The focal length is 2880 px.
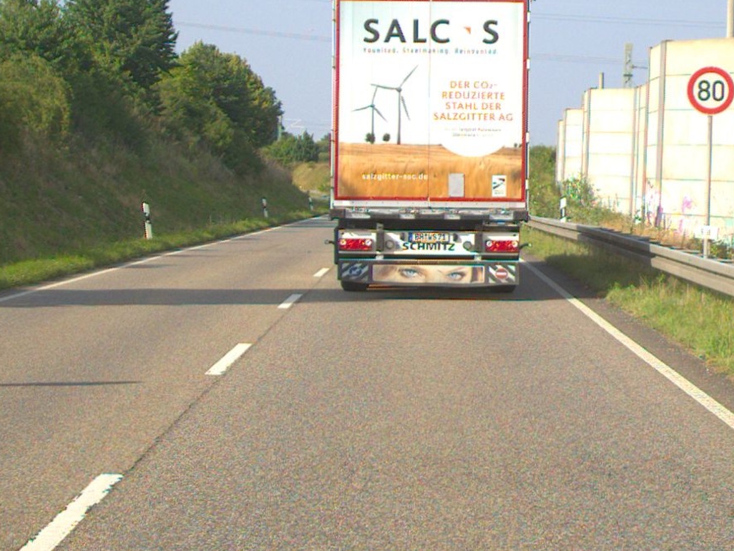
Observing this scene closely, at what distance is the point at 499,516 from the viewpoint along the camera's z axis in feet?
43.3

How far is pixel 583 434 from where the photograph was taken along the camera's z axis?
17491 millimetres

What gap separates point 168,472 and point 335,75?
21263mm

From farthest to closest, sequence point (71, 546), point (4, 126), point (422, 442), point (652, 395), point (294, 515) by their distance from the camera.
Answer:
point (4, 126), point (652, 395), point (422, 442), point (294, 515), point (71, 546)

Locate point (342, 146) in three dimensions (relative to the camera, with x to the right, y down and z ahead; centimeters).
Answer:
(-30, -160, 3607)

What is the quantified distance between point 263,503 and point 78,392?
6.89 m

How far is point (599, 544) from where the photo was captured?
12176 mm

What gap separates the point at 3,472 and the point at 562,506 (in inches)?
121

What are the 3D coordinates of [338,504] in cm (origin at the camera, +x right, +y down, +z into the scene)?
(-13, 108, 1377)

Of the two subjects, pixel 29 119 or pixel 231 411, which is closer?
pixel 231 411

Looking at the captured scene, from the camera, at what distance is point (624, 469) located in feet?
50.6

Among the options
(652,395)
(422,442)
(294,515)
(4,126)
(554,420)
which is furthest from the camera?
(4,126)

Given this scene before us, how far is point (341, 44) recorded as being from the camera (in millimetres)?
35971

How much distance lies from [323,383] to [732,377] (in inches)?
131

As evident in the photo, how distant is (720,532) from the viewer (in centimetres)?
1267

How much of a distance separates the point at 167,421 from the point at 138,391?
242 centimetres

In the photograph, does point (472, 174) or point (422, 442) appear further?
point (472, 174)

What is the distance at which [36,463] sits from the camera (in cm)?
1543

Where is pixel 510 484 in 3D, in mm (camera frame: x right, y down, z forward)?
(725, 1043, 14506)

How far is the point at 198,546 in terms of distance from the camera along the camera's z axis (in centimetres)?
1206

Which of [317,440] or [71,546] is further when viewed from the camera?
[317,440]

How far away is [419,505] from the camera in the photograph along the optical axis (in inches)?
536

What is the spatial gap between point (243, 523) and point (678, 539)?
199 centimetres
